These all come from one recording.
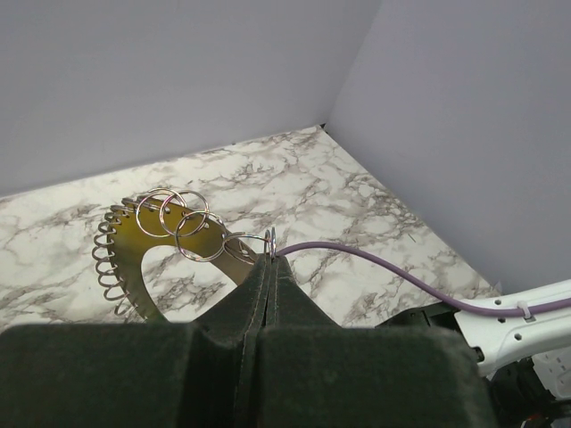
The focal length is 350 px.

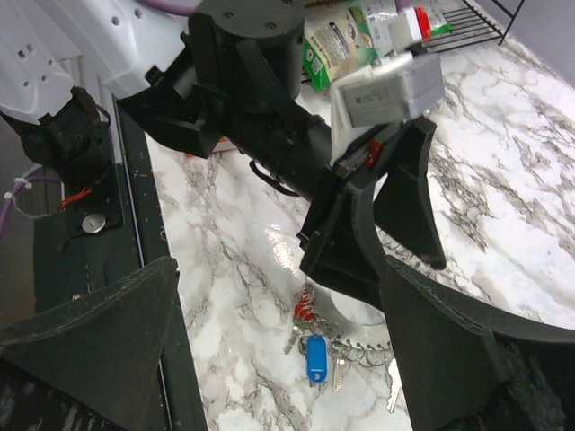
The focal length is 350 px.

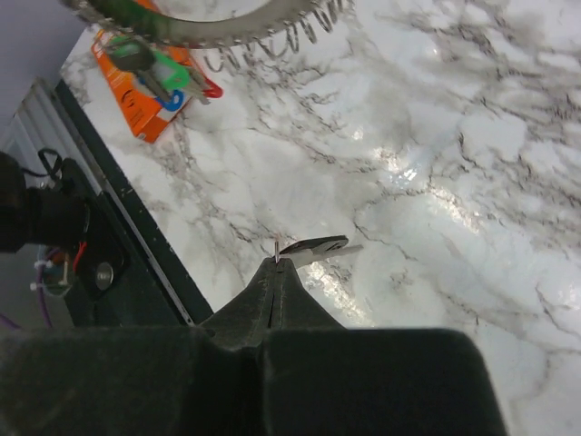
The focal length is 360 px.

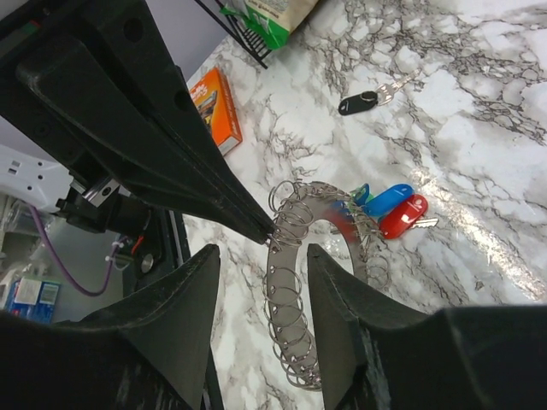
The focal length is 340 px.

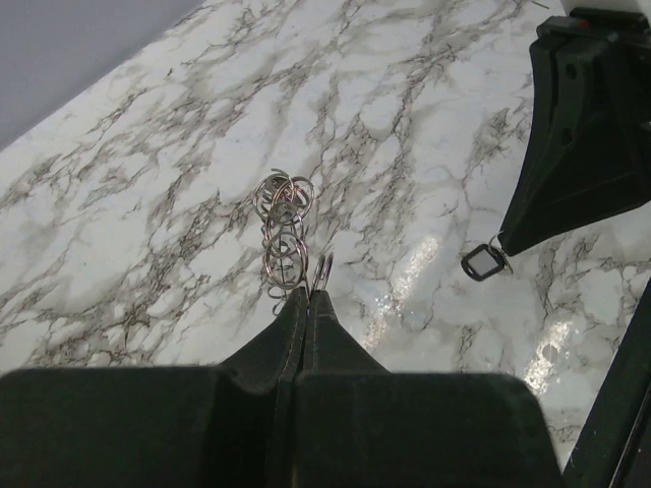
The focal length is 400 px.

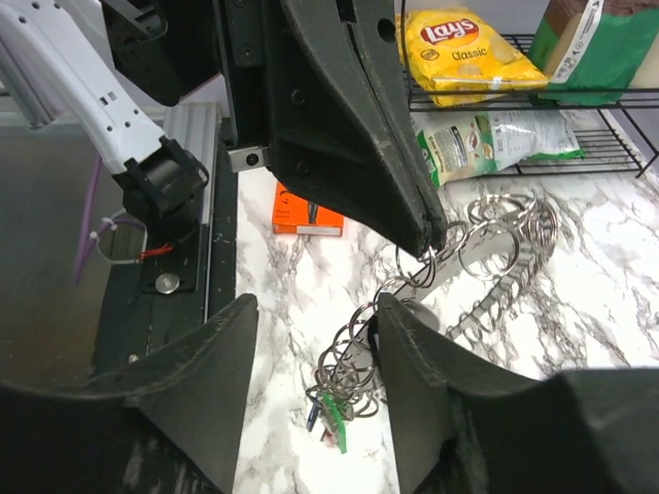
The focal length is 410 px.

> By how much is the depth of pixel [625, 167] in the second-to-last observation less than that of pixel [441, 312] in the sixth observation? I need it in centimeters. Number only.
30
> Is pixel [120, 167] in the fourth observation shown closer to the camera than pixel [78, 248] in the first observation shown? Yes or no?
Yes
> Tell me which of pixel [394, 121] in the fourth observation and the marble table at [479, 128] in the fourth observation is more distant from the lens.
pixel [394, 121] in the fourth observation
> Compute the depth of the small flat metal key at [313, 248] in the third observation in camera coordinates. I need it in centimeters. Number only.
17
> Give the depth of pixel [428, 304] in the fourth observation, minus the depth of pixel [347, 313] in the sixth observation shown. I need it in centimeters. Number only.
-25
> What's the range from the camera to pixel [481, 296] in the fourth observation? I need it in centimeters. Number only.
24
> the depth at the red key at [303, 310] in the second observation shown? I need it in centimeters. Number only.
41
